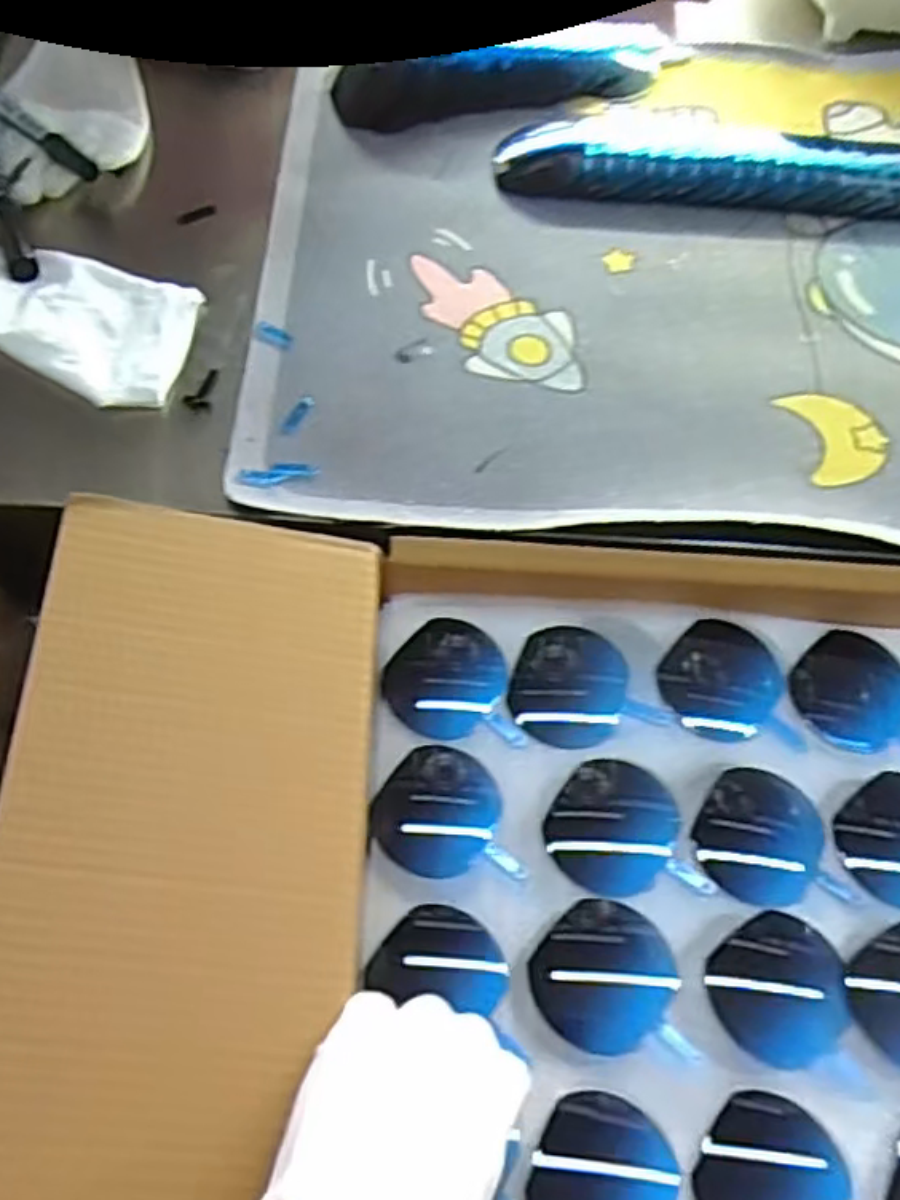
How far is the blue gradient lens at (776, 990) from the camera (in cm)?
40.7
